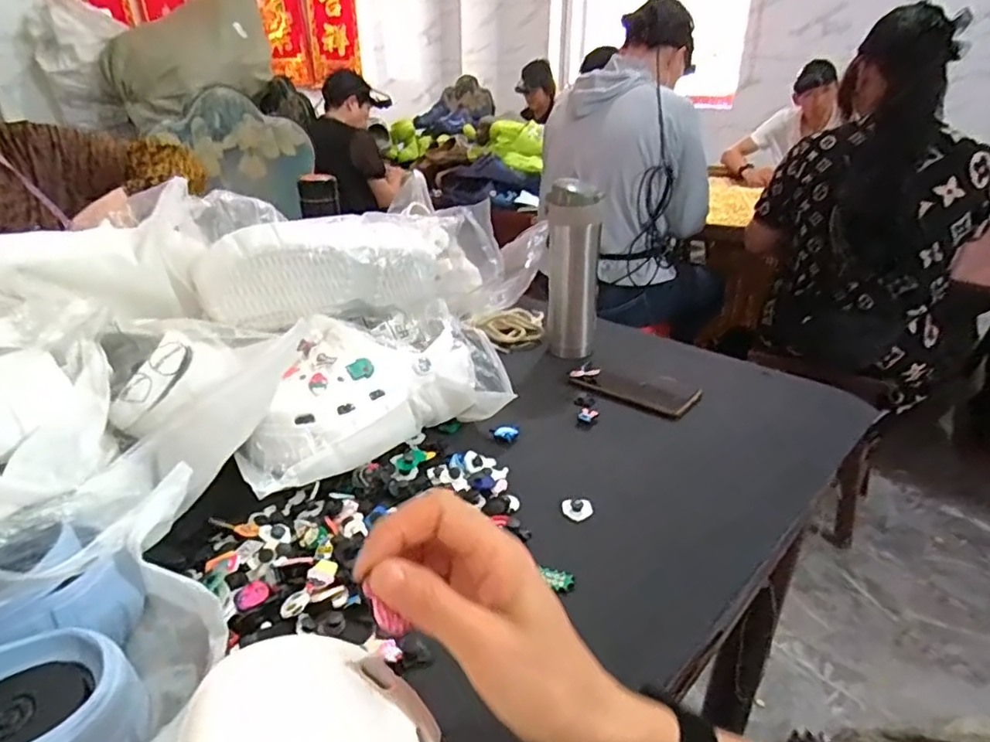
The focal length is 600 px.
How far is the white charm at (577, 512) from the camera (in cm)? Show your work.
Endpoints: (561, 510), (593, 510)
Physical span ≈ 2.9 cm
Apparent span = 593 − 561 = 32 px
Depth = focal length × physical span ÷ apparent span = 600 × 2.9 ÷ 32 = 54.4 cm
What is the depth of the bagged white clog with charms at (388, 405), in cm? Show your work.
Endpoints: (234, 457), (499, 355)
Physical span ≈ 29.1 cm
Apparent span = √((499 − 234)² + (457 − 355)²) = 284 px
Depth = focal length × physical span ÷ apparent span = 600 × 29.1 ÷ 284 = 61.5 cm
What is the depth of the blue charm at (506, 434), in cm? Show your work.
Endpoints: (489, 433), (519, 433)
Physical span ≈ 3.2 cm
Apparent span = 519 − 489 = 30 px
Depth = focal length × physical span ÷ apparent span = 600 × 3.2 ÷ 30 = 64.0 cm
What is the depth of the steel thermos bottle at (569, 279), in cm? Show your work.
Endpoints: (572, 179), (572, 359)
Physical span ≈ 24.5 cm
Apparent span = 359 − 179 = 180 px
Depth = focal length × physical span ÷ apparent span = 600 × 24.5 ÷ 180 = 81.7 cm
